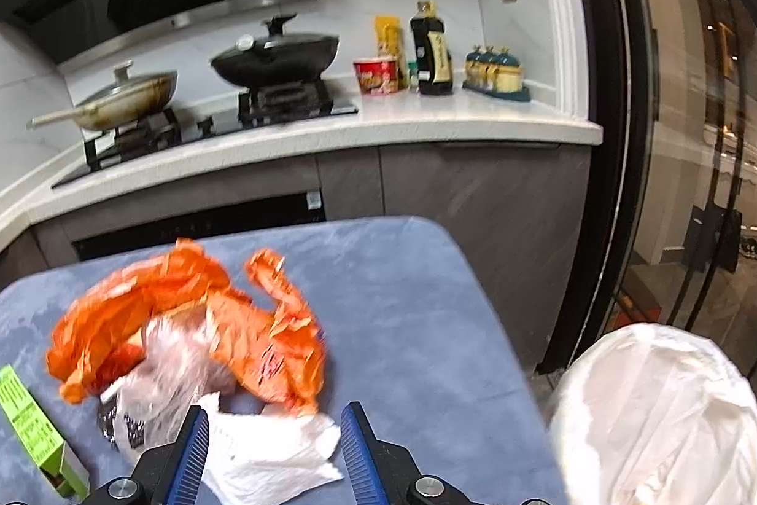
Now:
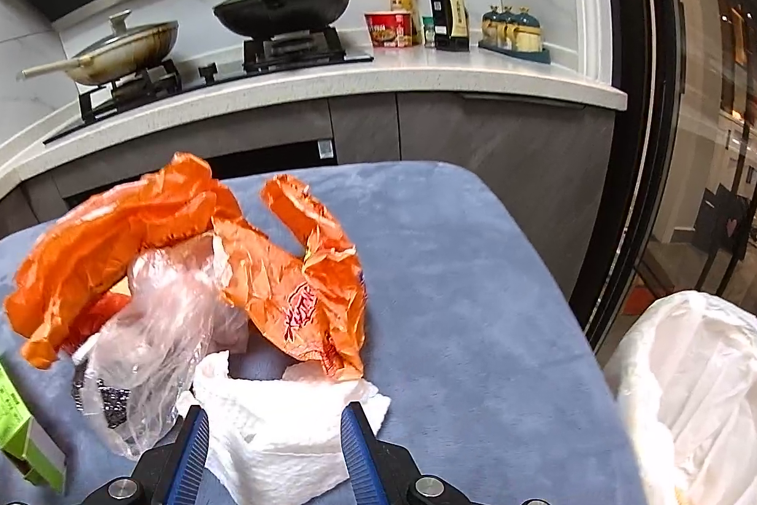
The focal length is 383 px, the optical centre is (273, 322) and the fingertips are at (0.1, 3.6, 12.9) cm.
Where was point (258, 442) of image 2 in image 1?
[238, 459]
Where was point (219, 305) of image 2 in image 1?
[212, 359]
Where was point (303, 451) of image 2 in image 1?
[270, 465]
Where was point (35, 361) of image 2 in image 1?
[70, 399]
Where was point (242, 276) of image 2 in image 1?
[226, 341]
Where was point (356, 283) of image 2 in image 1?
[313, 342]
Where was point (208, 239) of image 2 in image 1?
[203, 307]
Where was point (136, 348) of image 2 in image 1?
[151, 391]
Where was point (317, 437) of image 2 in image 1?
[281, 456]
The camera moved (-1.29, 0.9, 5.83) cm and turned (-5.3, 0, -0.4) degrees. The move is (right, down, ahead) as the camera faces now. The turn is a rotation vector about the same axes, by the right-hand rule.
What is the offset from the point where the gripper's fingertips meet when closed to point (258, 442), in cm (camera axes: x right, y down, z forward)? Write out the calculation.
Match in image 1: (238, 459)
Lens distortion: too large to triangulate
Estimated depth ≈ 13.8 cm
Right of the camera ≈ -0.6 cm
Down from the camera ≈ 4.5 cm
Offset = (right, down, depth) − fingertips = (-0.6, 4.5, 13.8) − (0.1, 3.6, 12.9) = (-0.7, 0.9, 0.9) cm
Would the fingertips close on that exact spot? maybe
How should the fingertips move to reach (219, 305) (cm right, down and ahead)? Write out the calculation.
Match in image 1: (212, 359)
Lens distortion: too large to triangulate
Estimated depth ≈ 18.2 cm
Right of the camera = (x − centre x) × depth / focal length = (219 − 273) × 18.2 / 383 = -2.6 cm
Down from the camera = (y − centre y) × depth / focal length = (305 − 322) × 18.2 / 383 = -0.8 cm
Offset = (right, down, depth) − fingertips = (-2.6, -0.8, 18.2) − (0.1, 3.6, 12.9) = (-2.7, -4.4, 5.3) cm
Would the fingertips close on that exact spot? no
